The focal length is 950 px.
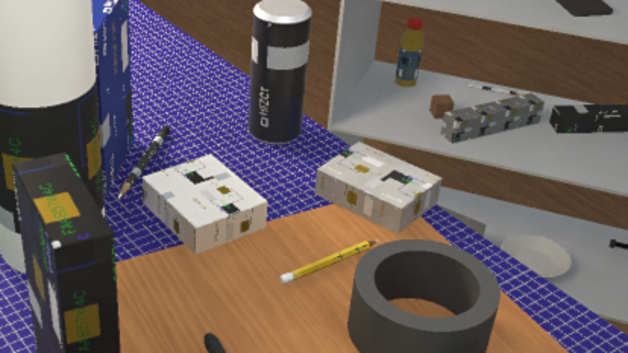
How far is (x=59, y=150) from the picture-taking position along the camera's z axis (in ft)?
2.230

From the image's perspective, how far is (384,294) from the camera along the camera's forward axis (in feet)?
2.431

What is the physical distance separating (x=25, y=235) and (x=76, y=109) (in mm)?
132

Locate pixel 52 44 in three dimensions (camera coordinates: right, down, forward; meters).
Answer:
(-0.177, -0.090, 0.635)

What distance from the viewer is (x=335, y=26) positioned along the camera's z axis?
114.42 inches

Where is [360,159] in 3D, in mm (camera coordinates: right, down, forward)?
(41, -15, 866)

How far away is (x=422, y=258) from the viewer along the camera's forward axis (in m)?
0.732

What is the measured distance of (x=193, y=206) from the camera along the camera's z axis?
30.85 inches

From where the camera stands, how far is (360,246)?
0.793 metres

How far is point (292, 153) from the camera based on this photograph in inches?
36.27

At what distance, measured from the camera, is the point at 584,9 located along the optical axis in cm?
166.9

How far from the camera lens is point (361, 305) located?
67.9 cm

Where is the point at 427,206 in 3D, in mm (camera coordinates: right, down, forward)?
(99, 27, 850)
